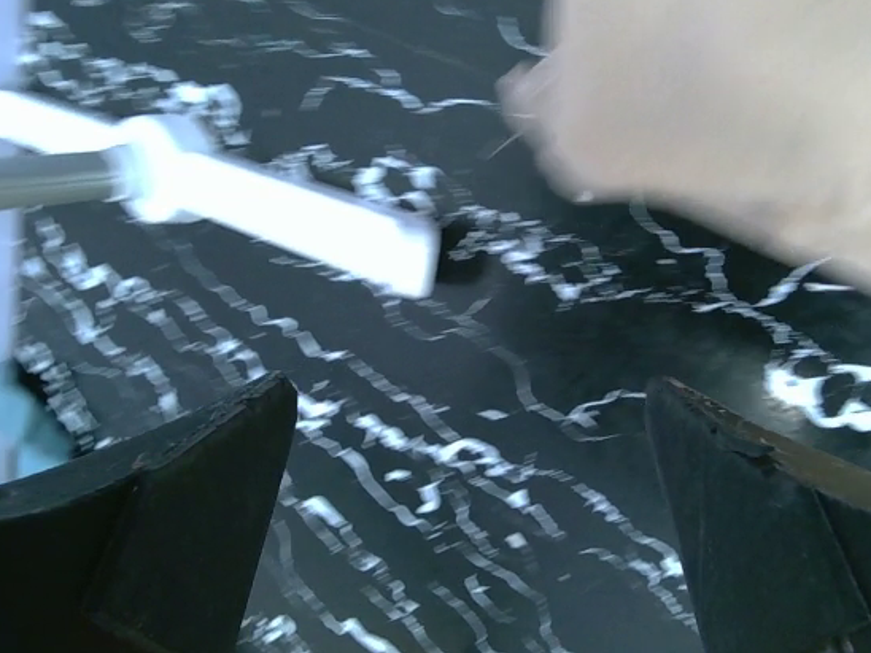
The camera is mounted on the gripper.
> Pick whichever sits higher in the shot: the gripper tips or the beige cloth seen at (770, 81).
The beige cloth seen at (770, 81).
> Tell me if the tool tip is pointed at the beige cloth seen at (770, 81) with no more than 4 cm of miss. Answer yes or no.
No.
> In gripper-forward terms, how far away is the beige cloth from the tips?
About 10.0 cm.
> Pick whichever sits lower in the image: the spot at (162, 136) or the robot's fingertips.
The robot's fingertips.
